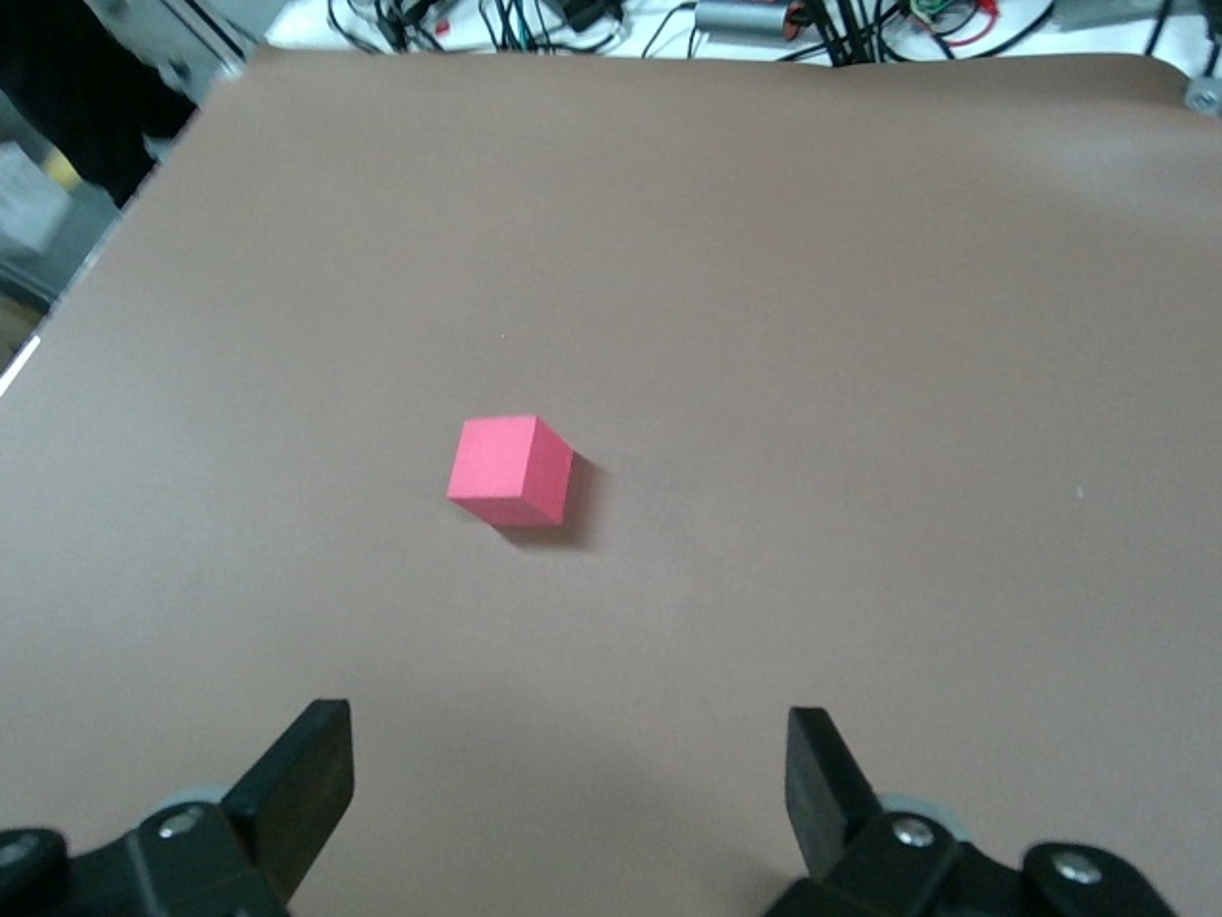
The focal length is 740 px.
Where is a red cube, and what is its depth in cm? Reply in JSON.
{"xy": [512, 472], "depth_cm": 48.5}
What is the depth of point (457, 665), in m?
0.513
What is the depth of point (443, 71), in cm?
82.1
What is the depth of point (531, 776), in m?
0.461
